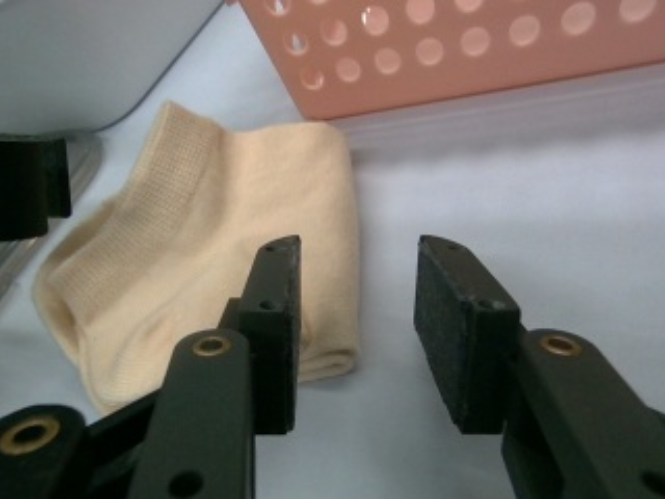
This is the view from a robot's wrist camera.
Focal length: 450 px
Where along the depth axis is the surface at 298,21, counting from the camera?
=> Somewhere near 153 mm.
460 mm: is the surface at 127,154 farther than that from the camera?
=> no
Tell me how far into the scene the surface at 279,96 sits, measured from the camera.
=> 218 mm or so.
